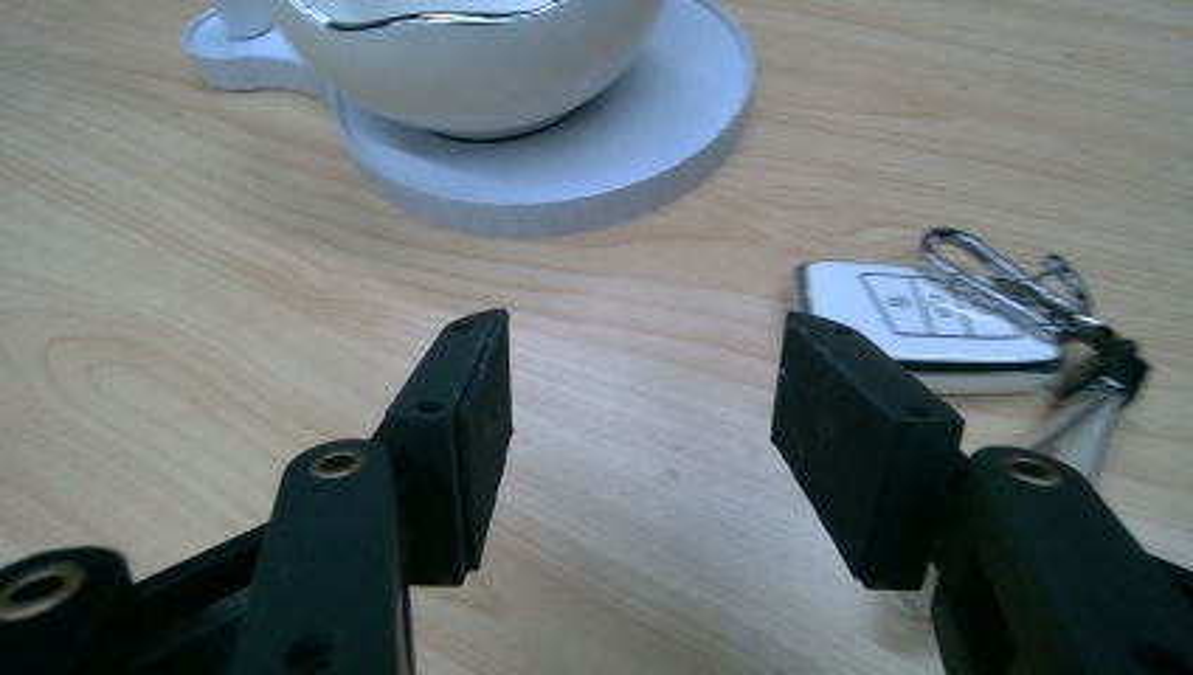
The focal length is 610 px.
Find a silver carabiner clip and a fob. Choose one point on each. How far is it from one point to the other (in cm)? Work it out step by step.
Silver carabiner clip: at (1011, 291), depth ~ 16.8 cm
Fob: at (963, 347), depth ~ 15.8 cm
Offset across the image ~ 2.4 cm
Depth offset = 16.8 - 15.8 = 1.0 cm
Straight-line distance = sqrt(offset across the image**2 + depth offset**2) = sqrt(2.4**2 + 1.0**2) = 2.6 cm
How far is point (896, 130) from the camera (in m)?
0.23
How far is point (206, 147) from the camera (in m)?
0.25
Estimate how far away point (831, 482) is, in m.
0.09
